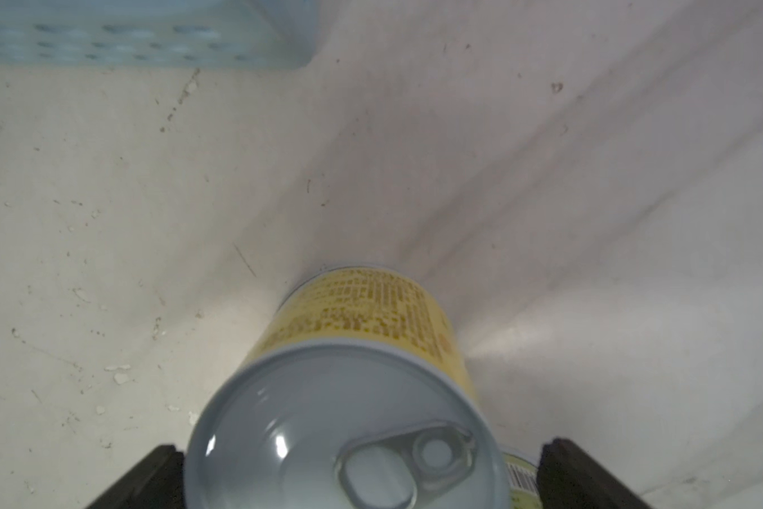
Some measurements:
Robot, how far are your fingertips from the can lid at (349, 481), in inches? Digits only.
0.3

